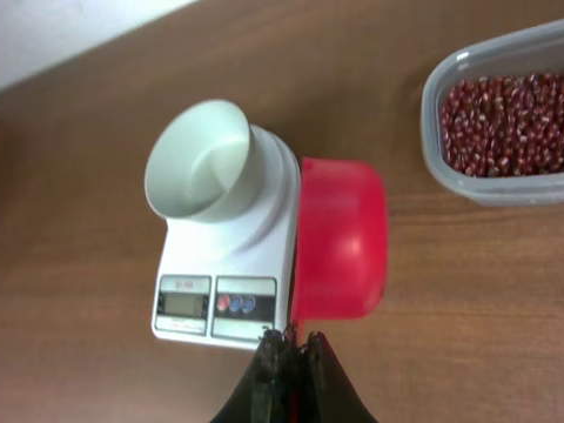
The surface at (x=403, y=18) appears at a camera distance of 40.4 cm.
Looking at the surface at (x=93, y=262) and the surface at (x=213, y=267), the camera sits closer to the surface at (x=213, y=267).
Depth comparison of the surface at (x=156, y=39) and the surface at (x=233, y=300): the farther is the surface at (x=156, y=39).
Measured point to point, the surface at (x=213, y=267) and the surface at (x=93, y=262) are 22.1 cm apart.
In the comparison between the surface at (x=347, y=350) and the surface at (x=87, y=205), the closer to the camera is the surface at (x=347, y=350).
